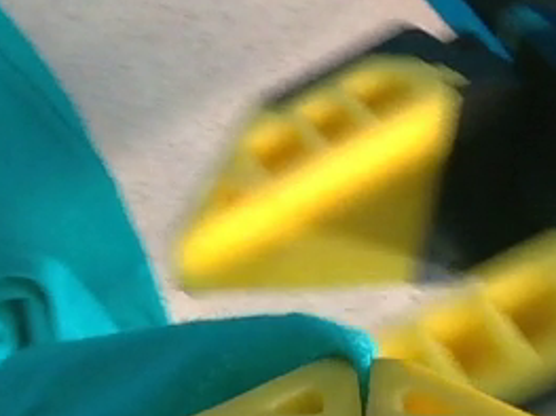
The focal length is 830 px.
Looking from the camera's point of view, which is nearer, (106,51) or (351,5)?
(106,51)

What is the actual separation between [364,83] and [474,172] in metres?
0.032

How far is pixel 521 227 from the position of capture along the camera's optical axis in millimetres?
185

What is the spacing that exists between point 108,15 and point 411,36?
1.177ft

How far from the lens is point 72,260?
41.7 centimetres

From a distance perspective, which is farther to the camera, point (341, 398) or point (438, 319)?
point (438, 319)

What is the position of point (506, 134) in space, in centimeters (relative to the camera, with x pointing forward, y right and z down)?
(17.3, 4.9, -1.6)

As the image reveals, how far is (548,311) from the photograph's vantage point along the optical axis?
0.415 ft

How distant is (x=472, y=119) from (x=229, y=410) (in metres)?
0.102

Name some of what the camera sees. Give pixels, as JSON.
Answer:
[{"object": "teal cloth", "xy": [208, 347]}]

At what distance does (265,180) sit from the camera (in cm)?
16.2

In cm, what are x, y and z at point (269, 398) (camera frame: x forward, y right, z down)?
(8.3, -0.1, 1.8)

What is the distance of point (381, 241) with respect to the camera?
180mm

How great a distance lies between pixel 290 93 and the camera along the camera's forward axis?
0.173 meters

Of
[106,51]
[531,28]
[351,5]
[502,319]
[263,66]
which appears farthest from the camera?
[351,5]

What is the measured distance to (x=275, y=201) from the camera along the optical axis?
159 millimetres

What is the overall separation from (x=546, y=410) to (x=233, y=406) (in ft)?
0.180

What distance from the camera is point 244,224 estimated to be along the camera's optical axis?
160 millimetres
